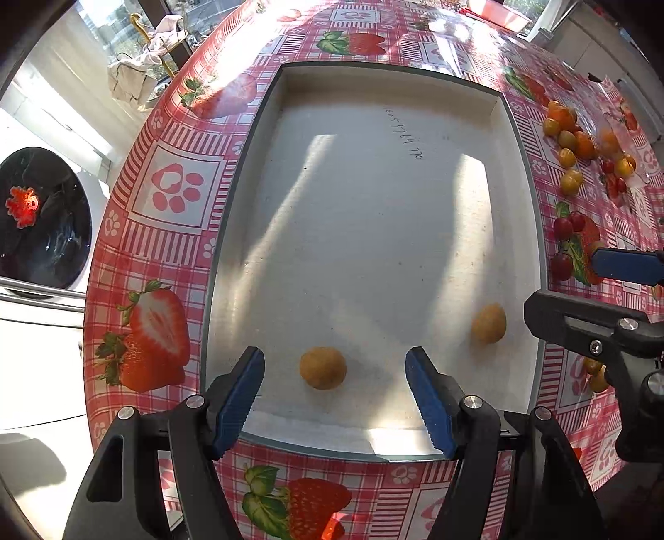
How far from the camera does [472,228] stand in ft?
0.55

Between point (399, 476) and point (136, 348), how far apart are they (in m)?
0.22

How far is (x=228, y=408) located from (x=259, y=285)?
10.6cm

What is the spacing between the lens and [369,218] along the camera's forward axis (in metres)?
0.17

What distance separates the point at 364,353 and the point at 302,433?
0.216 feet

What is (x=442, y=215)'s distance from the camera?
168 millimetres

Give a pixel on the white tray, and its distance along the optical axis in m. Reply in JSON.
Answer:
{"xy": [265, 124], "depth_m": 0.172}

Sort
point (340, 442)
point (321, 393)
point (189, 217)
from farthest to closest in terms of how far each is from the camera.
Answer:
point (189, 217) > point (321, 393) > point (340, 442)

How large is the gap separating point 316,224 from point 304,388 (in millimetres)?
110

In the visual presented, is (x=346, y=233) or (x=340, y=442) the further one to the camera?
(x=346, y=233)

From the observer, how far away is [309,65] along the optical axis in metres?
0.17

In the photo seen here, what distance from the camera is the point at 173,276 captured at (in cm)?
16.9

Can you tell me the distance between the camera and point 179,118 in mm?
166

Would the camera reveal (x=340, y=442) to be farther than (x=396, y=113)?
No

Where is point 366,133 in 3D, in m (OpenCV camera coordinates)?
(0.026, -0.122, 0.182)

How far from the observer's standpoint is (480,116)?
0.18 metres

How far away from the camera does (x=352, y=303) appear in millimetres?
163

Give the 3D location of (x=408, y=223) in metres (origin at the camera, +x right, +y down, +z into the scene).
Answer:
(0.051, -0.041, 0.169)
